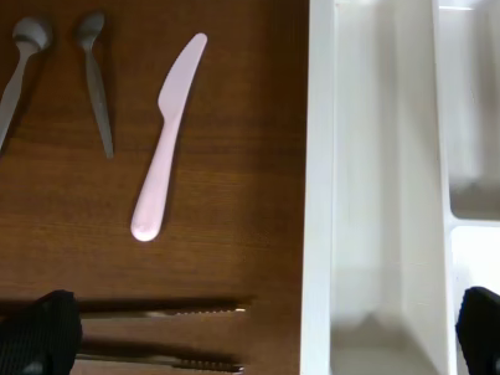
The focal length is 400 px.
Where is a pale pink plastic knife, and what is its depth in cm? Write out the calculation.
Location: (150, 206)
Edges: (140, 240), (189, 42)
Span in the image = sqrt((189 - 140)**2 + (240 - 42)**2) = 204 px
Physical span ~ 16.4 cm
Distance = focal length * physical span / span in the image = 400 * 16.4 / 204 = 32.2 cm
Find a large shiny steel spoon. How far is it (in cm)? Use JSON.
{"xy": [31, 35], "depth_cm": 32.5}
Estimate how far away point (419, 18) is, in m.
0.310
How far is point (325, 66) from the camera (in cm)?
28.0
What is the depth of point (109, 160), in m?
0.312
